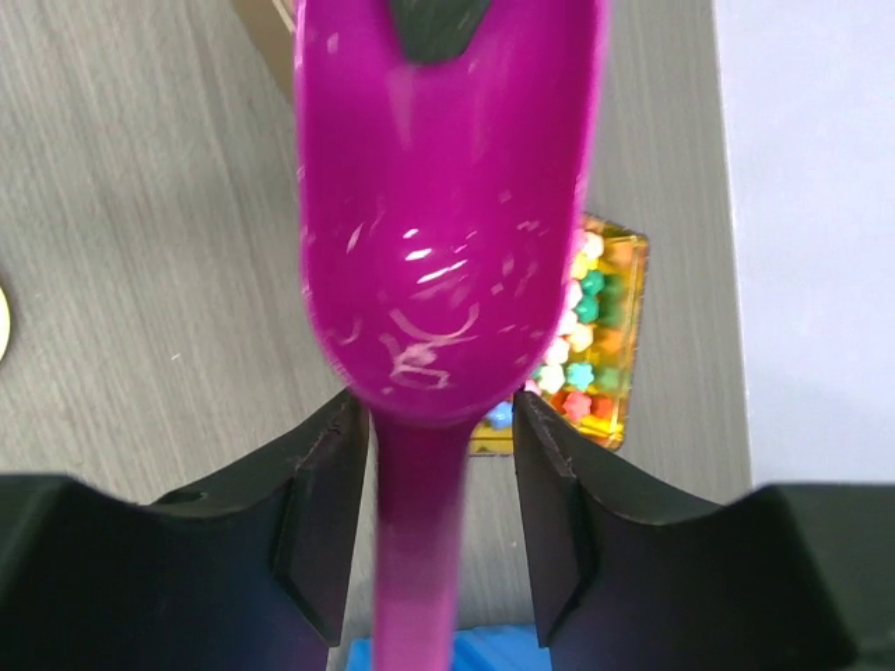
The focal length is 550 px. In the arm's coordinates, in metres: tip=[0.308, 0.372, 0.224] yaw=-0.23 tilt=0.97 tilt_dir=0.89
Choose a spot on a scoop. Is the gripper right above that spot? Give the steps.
Scoop: at (442, 181)
Going straight down, the gripper lands at: (258, 354)
Error right in the picture ≈ -0.014 m (measured in the arm's xy plane; from this camera angle, the point appears right of the landing spot)
Error up in the picture ≈ 0.053 m
Picture right, in the arm's axes = (cos(yaw), sin(yaw)) = (cos(-0.23), sin(-0.23)) = (0.974, -0.228)
Picture up, in the arm's axes = (-sin(yaw), cos(yaw)) = (0.228, 0.974)
Move = error right × picture right + error up × picture up = -0.014 × (0.974, -0.228) + 0.053 × (0.228, 0.974) = (-0.002, 0.055) m
Target = tip + move = (0.308, 0.372) + (-0.002, 0.055) = (0.306, 0.427) m
Distance to move = √((-0.002)² + 0.055²) = 0.055 m
Lined up (within 0.02 m)? 0.055 ≥ 0.02, so no
